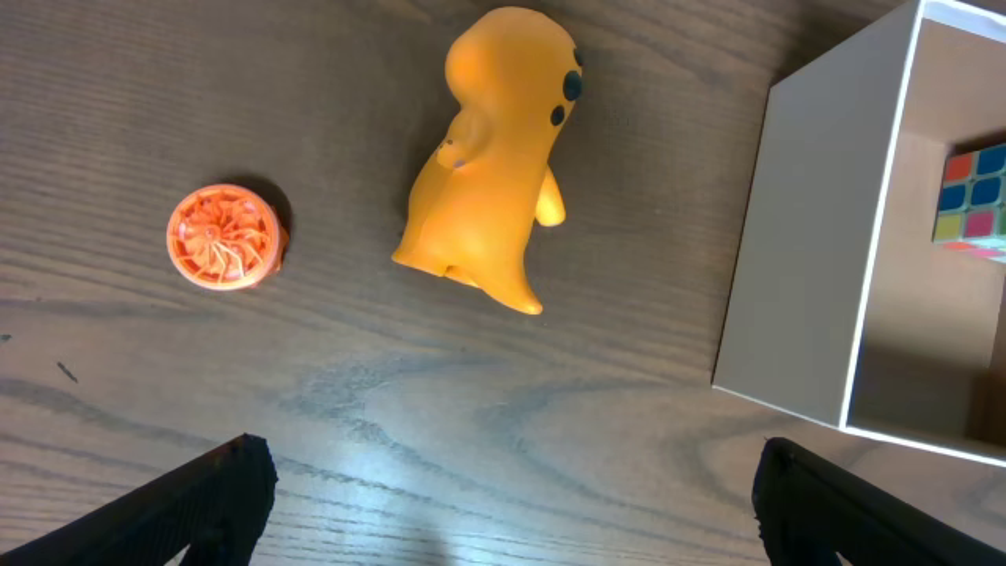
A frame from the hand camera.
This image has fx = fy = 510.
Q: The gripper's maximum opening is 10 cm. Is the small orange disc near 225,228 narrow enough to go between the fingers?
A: yes
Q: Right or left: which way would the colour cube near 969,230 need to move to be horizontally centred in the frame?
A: left
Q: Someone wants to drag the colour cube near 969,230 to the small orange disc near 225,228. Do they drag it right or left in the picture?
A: left
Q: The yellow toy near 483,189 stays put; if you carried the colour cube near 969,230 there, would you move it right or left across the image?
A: left
